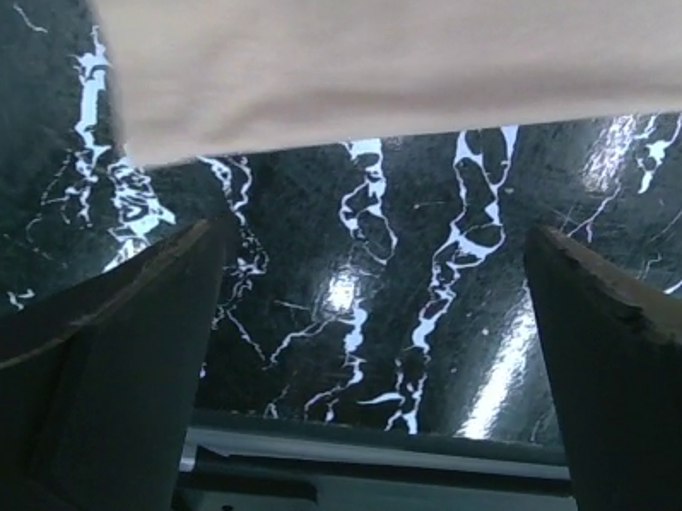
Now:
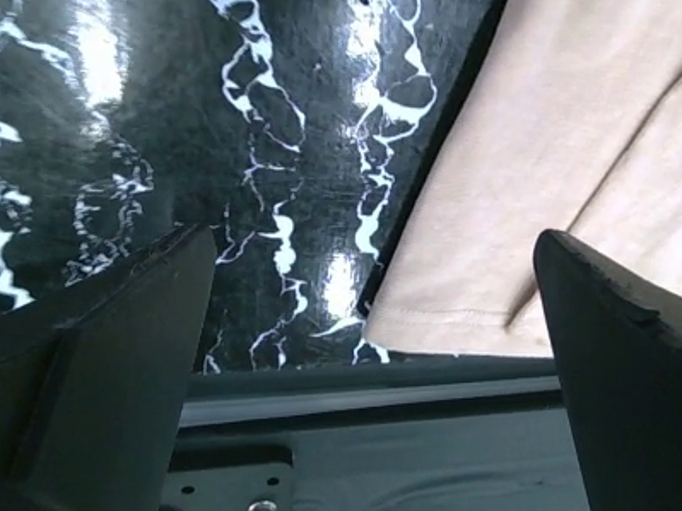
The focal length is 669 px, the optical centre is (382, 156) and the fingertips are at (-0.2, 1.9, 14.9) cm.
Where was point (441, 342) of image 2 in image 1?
[463, 425]
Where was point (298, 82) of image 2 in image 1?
[398, 215]
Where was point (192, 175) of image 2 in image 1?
[298, 268]
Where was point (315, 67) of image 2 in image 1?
[413, 207]
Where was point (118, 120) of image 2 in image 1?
[253, 221]
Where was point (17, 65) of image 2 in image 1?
[190, 172]
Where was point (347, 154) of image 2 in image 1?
[422, 272]
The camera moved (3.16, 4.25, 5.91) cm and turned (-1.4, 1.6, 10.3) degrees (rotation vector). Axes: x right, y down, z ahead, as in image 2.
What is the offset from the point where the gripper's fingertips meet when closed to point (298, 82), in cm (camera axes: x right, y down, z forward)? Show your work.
In image 1: (398, 215)
Lens distortion: small
Without the rotation = (398, 215) rotated by (1.4, -1.6, -10.3) degrees = (388, 196)
Parallax in y = 196 - 82 = 114 px
Pixels from centre = 196 - 156 = 40 px
Depth = (focal length × move down - pixels from centre × move ahead) / parallax = (669 × 4.25 - 40 × 5.91) / 114 = (2843.25 - 236.4) / 114 = 2606.85 / 114 = 22.9 cm
Right of the camera = (x - centre x) × depth / focal length = (298 - 382) × 22.9 / 669 = -2.9 cm
Down from the camera = (y - centre y) × depth / focal length = (82 - 156) × 22.9 / 669 = -2.5 cm
From the fingertips = (right, down, depth) - fingertips = (-2.9, -2.5, 22.9) - (-0.2, 1.9, 14.9) = (-2.7, -4.4, 8.0) cm
Between the fingers? no
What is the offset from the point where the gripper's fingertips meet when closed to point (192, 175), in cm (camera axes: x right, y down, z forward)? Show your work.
In image 1: (298, 268)
Lens distortion: small
Without the rotation = (298, 268) rotated by (1.4, -1.6, -10.3) degrees = (299, 267)
Parallax in x = 299 - 192 = 107 px
Pixels from centre = 299 - 382 = -83 px
Depth = (focal length × move right - pixels from centre × move ahead) / parallax = (669 × 3.16 - (-83) × 5.91) / 107 = (2114.04 - (-490.53)) / 107 = 2604.57 / 107 = 24.3 cm
Right of the camera = (x - centre x) × depth / focal length = (192 - 382) × 24.3 / 669 = -6.9 cm
Down from the camera = (y - centre y) × depth / focal length = (175 - 156) × 24.3 / 669 = 0.7 cm
From the fingertips = (right, down, depth) - fingertips = (-6.9, 0.7, 24.3) - (-0.2, 1.9, 14.9) = (-6.7, -1.2, 9.4) cm
Between the fingers? no
